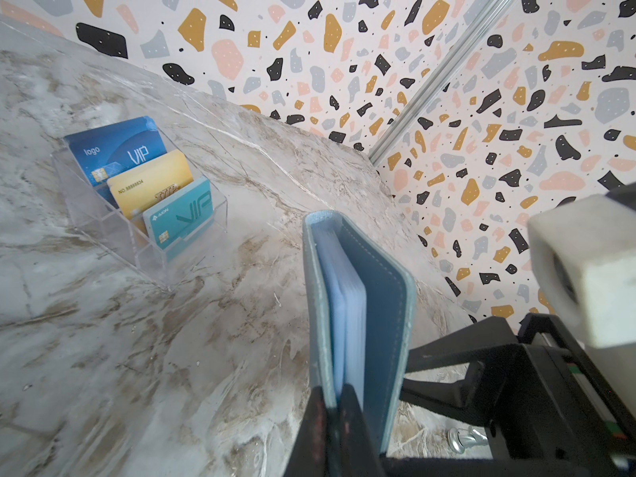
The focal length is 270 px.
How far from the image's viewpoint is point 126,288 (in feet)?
0.81

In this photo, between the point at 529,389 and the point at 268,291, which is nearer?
the point at 529,389

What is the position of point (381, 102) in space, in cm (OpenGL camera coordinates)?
(17.3, 33.9, -72.9)

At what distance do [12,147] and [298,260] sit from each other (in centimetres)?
29.9

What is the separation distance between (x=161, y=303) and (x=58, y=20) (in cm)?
40.7

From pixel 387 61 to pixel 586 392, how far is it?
0.70 meters

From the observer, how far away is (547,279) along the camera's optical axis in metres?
0.09

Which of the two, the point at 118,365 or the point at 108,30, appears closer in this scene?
the point at 118,365

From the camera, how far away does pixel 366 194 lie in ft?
2.16

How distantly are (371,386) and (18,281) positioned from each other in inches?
10.52

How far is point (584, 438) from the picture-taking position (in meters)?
0.09

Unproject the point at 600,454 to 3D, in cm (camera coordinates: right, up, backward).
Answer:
(9.4, -6.7, -8.1)

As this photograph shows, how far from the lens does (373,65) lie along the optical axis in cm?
63.6

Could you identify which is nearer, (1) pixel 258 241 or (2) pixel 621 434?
(2) pixel 621 434

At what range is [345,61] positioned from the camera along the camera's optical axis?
60.1 centimetres

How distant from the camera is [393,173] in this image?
839 millimetres

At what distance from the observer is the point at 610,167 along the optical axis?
502mm

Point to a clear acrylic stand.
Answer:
[91, 215]

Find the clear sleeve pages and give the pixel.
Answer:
(348, 314)
